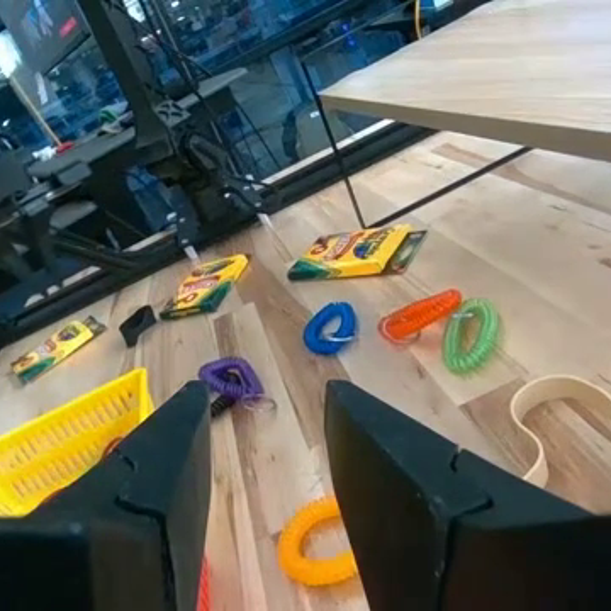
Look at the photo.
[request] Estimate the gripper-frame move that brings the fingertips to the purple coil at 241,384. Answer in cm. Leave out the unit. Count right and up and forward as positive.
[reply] [-0.3, -14.2, 26.9]
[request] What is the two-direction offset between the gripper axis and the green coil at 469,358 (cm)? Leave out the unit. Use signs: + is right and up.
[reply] [13.1, -8.7]
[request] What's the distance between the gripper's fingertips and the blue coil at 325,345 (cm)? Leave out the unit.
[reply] 30.3
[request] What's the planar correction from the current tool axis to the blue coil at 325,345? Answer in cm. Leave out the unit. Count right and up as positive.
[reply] [5.8, -11.3]
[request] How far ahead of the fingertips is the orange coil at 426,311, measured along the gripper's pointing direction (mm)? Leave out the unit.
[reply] 258
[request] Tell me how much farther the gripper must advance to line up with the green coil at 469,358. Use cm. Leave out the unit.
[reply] 19.8
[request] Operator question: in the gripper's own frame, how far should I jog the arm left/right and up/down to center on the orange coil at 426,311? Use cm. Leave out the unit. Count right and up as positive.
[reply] [12.4, -8.0]
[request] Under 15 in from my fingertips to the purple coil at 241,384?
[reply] Yes
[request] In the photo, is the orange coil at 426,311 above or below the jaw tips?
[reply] Above
